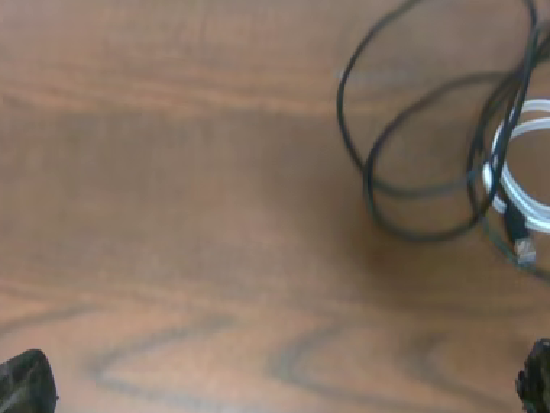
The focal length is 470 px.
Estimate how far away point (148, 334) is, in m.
0.350
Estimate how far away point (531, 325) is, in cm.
33.7
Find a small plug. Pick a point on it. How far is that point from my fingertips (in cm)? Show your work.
Where the fingertips would meet: pixel (275, 393), depth ≈ 9.5 cm
Small plug: pixel (514, 218), depth ≈ 36.2 cm
Ahead = object depth − fingertip depth = 36.2 − 9.5 = 26.7 cm
Right of the fingertips ≈ 18.4 cm
Down from the fingertips ≈ -3.7 cm
Distance = √(ahead² + right² + down²) = √(26.7² + 18.4² + (-3.7)²) = 32.6 cm
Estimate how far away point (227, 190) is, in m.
0.389
